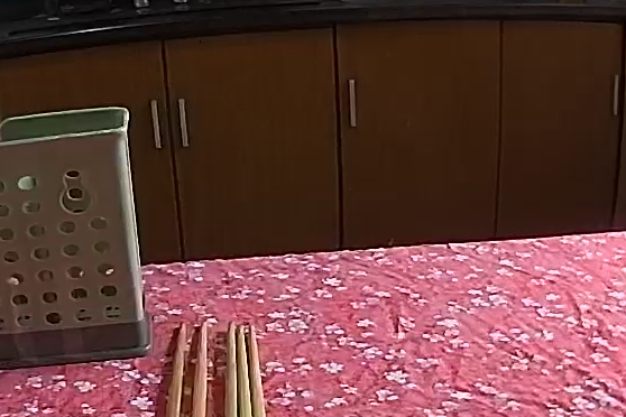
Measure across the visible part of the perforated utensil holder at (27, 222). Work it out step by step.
Real size ≈ 15.4 cm
Opposite edges: (11, 119), (36, 363)
Size in the image = √((36 − 11)² + (363 − 119)²) = 245 px
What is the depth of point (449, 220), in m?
1.648
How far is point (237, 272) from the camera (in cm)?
52.4
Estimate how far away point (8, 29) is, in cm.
158.4
